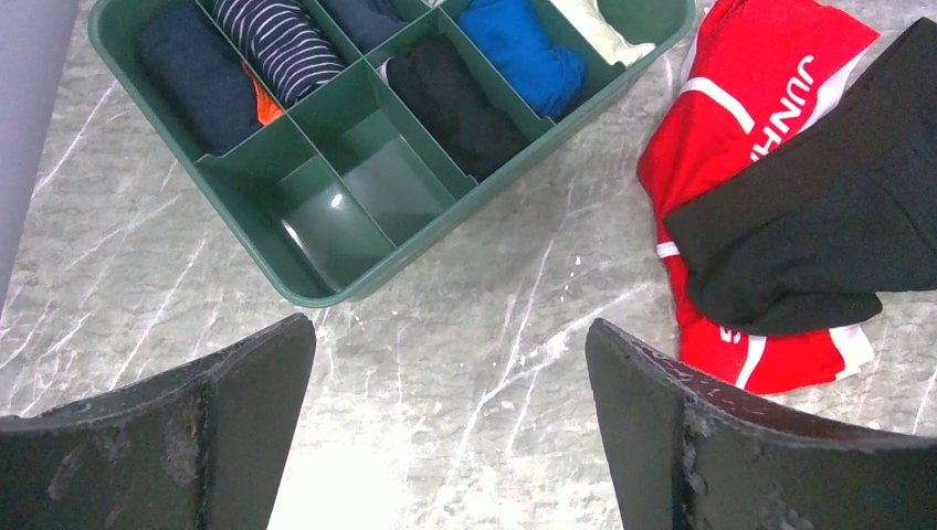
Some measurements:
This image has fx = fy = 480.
jaw tip to the black cloth at <808, 236> distance (mm): 293
